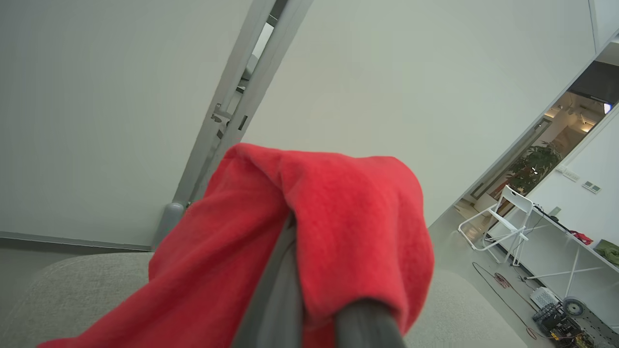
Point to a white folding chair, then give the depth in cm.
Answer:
(502, 217), 305.5 cm

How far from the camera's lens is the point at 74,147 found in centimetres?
41.3

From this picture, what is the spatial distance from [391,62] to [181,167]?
1.720 feet

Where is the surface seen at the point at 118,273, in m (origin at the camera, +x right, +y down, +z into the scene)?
(-0.219, 0.115, 0.265)

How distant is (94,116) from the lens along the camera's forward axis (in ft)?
1.306

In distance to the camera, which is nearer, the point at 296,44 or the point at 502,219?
the point at 296,44

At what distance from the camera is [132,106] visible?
41.2 cm

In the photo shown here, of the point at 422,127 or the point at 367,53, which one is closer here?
the point at 367,53

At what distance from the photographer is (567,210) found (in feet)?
8.989

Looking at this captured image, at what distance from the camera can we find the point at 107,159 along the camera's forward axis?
44.8 centimetres

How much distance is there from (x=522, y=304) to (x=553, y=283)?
821 mm

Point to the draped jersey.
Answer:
(338,217)

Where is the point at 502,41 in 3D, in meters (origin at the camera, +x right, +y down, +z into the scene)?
(0.501, -0.346, 0.589)

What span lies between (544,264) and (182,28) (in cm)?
407.5

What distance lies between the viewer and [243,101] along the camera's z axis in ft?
1.579

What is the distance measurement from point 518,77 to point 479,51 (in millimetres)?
228

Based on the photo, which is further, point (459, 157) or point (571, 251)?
point (571, 251)

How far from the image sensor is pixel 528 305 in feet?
7.381

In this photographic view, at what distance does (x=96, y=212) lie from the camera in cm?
50.1
